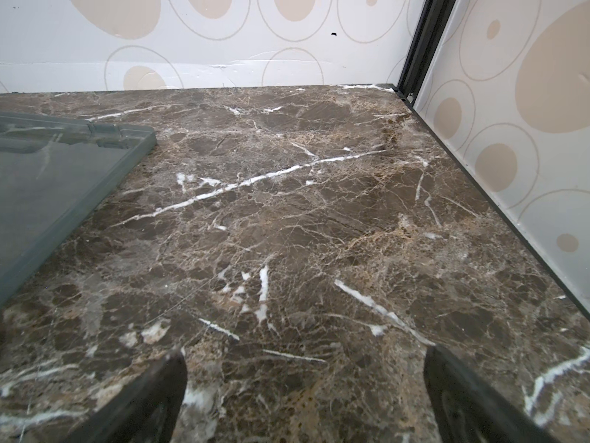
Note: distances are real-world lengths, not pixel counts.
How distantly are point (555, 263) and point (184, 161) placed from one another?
1.331 feet

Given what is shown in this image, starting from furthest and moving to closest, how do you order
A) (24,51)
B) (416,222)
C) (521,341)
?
(24,51)
(416,222)
(521,341)

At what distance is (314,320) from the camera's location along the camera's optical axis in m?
0.170

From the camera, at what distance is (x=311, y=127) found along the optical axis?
1.016 ft

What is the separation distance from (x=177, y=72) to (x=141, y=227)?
0.895 feet

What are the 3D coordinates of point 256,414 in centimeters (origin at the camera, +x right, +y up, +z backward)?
(-2.1, -9.9, -13.9)

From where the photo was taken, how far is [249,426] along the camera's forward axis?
136 millimetres

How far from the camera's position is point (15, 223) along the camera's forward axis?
0.683 ft

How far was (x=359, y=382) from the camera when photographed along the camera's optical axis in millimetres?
149

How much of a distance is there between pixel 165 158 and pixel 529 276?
1.140 ft

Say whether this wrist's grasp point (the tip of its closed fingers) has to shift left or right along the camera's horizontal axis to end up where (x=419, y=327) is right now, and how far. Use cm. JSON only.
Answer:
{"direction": "right", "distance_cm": 8.3}

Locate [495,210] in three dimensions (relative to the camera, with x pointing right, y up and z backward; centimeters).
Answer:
(19.9, 1.0, -23.6)

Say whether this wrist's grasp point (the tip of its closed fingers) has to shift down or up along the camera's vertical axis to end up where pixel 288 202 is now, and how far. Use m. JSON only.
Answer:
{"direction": "up", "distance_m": 0.067}

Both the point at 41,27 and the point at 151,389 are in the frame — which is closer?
the point at 151,389

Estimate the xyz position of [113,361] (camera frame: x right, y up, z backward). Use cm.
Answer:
(-10.7, -7.7, -15.3)

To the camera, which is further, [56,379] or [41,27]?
[41,27]

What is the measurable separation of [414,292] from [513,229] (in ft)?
0.422

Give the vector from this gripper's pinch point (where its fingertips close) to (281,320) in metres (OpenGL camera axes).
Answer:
(-0.012, -0.013, -0.074)

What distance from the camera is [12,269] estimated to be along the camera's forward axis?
0.594 feet

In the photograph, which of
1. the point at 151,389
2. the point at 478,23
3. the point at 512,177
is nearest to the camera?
the point at 151,389

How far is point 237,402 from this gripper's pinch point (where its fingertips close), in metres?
0.075

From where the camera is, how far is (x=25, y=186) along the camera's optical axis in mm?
232

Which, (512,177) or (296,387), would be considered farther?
(512,177)

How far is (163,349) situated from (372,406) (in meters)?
0.129

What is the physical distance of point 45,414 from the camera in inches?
5.42

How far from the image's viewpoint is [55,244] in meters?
0.196

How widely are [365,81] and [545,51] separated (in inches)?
9.30
